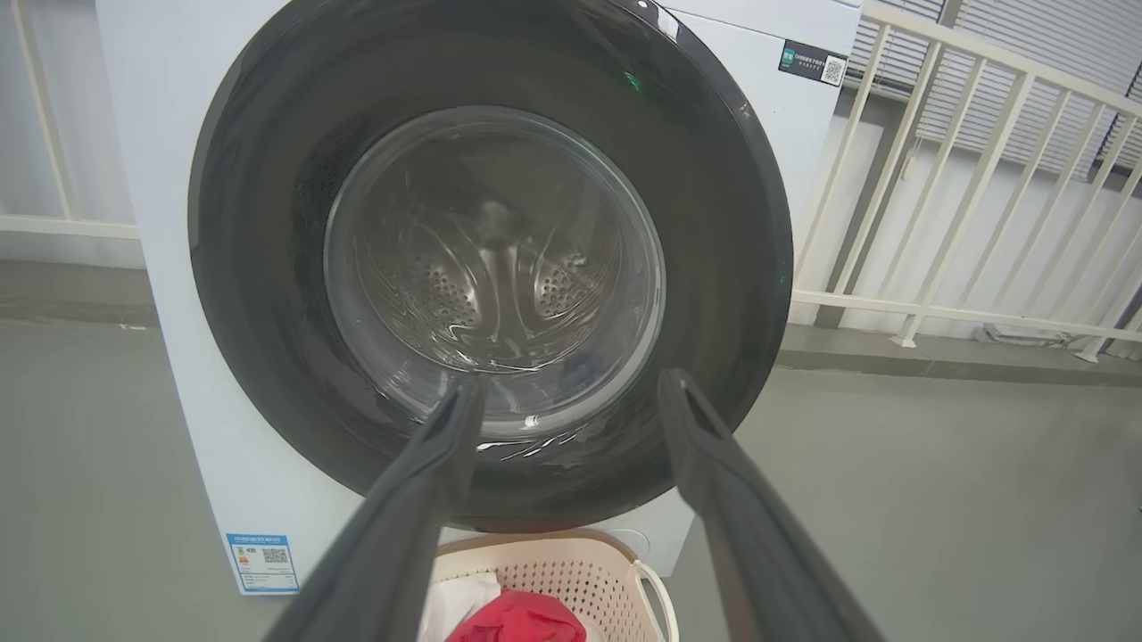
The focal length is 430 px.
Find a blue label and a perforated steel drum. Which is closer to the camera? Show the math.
Blue label: pixel (264, 563), depth ≈ 54.5 cm
Perforated steel drum: pixel (500, 285), depth ≈ 48.1 cm
Comparison: 48.1 < 54.5
Closer to the camera: perforated steel drum
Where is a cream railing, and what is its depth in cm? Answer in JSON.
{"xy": [984, 169], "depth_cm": 144.8}
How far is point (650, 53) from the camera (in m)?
0.322
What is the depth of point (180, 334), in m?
0.407
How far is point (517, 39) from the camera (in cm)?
31.6
